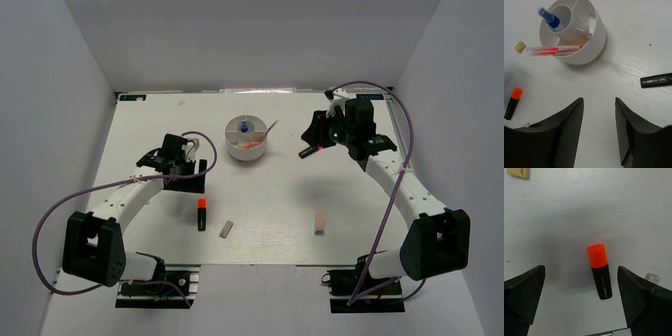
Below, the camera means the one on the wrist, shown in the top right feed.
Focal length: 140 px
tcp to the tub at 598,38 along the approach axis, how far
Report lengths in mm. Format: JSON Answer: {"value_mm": 193}
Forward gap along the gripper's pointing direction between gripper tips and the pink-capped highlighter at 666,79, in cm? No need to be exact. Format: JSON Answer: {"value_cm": 12}
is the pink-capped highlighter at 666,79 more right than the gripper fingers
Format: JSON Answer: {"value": true}
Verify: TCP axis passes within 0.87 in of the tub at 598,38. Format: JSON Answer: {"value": false}
